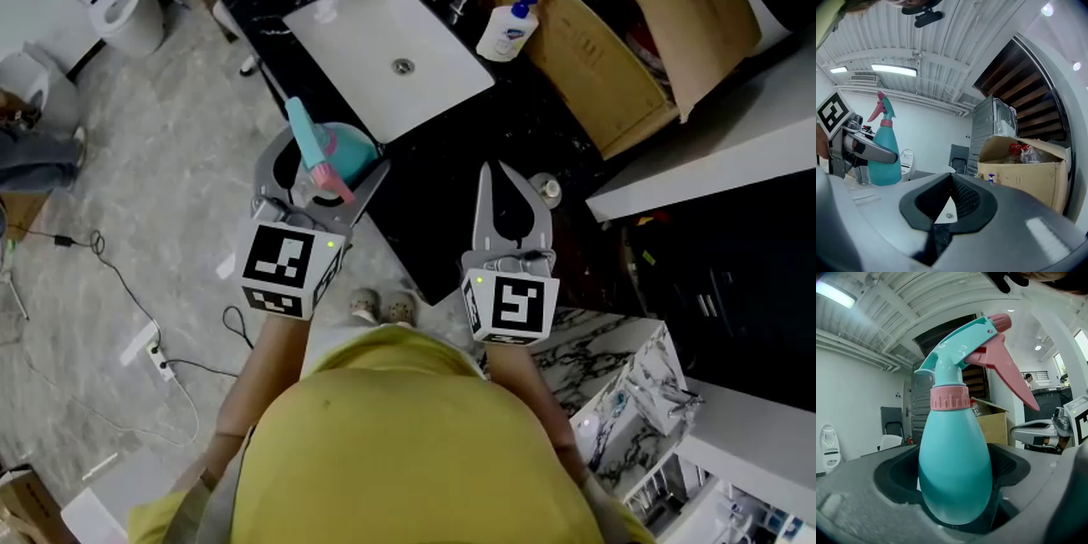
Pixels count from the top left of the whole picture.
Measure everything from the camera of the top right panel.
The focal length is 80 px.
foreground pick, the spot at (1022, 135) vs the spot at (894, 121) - The spot at (1022, 135).
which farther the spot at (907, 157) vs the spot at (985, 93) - The spot at (907, 157).
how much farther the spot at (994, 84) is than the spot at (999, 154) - 2.6 ft.
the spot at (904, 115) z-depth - 7.6 ft.
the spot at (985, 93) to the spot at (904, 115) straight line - 8.0 ft.
